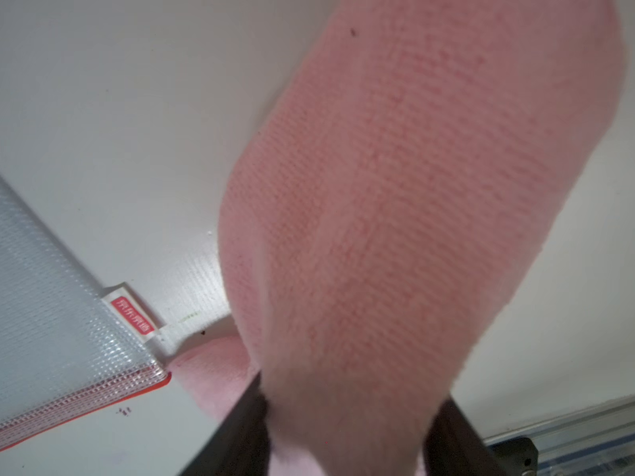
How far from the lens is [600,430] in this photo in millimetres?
228

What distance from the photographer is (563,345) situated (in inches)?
7.18

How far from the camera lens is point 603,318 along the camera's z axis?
0.17m

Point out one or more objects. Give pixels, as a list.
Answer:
- cloth (412, 207)

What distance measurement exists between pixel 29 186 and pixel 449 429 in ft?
0.57

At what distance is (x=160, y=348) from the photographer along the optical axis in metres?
0.16

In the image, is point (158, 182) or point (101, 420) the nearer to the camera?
point (158, 182)

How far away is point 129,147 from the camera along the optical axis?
0.12m

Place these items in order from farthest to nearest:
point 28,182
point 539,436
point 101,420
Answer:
point 539,436 → point 101,420 → point 28,182

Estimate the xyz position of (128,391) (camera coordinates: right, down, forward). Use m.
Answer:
(-0.109, 0.083, 0.166)

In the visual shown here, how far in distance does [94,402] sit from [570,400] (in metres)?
0.35

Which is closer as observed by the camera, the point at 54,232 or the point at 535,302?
the point at 54,232

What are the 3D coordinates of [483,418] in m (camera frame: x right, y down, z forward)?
(0.136, 0.137, 0.206)

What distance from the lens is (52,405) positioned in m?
0.17

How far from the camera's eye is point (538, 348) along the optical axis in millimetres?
181

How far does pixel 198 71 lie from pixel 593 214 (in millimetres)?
217

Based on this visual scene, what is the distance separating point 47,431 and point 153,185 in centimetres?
16.5

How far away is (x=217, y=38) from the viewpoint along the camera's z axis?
104 millimetres
